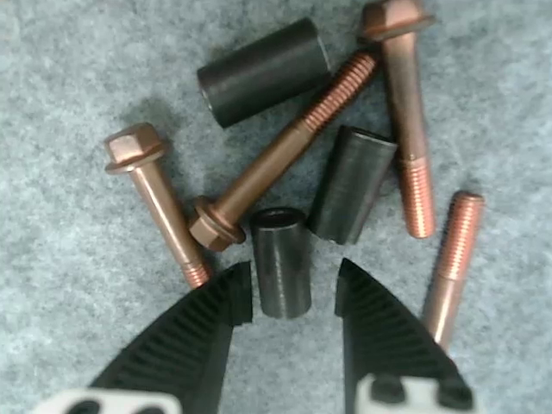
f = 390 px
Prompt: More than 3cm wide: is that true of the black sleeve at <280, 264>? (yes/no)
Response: No.

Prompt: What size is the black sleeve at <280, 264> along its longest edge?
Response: Estimated 3.8cm.

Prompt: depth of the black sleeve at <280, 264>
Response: Looks like 12.4cm.

